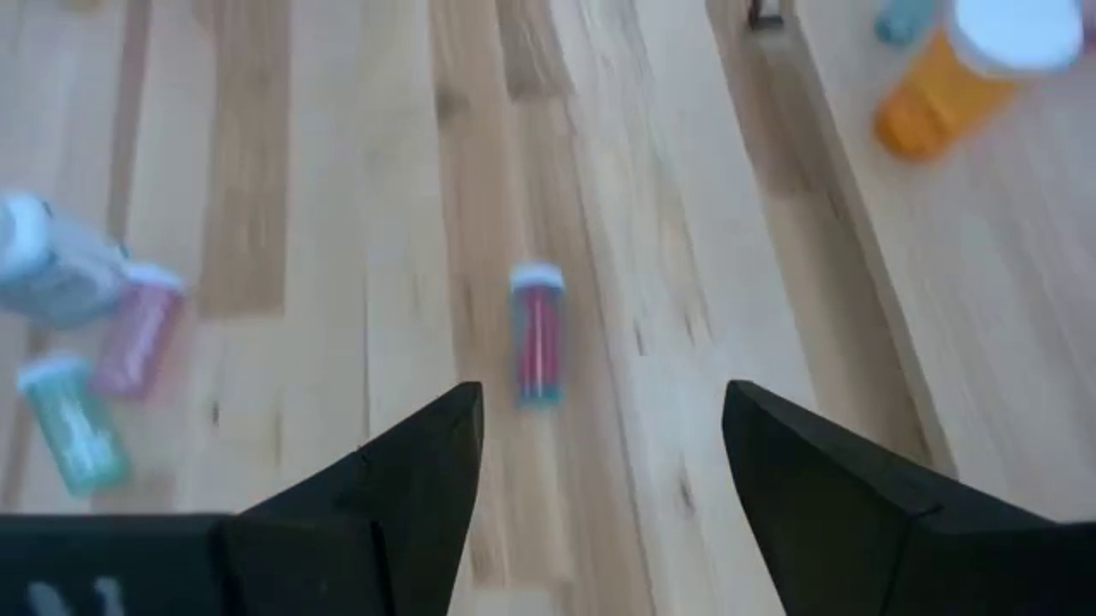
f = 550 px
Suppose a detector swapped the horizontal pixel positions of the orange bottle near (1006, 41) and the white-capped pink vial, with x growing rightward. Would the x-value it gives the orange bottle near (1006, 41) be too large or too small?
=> too small
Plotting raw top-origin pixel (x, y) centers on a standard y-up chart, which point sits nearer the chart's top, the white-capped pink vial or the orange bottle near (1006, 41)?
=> the white-capped pink vial
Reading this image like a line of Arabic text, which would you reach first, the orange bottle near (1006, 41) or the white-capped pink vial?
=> the orange bottle
